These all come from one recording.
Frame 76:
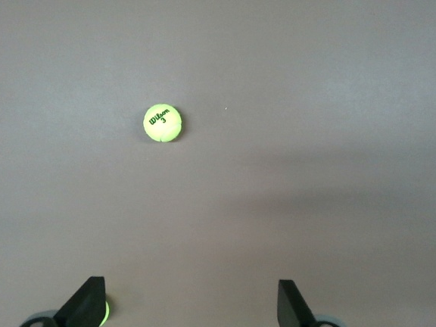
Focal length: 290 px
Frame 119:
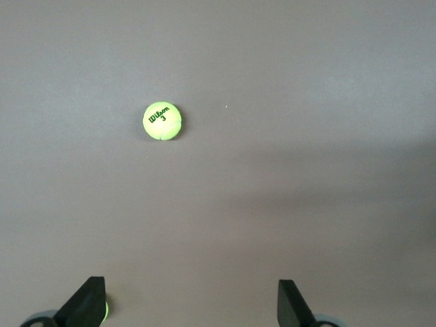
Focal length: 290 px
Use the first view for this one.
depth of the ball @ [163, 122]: 20.1 inches
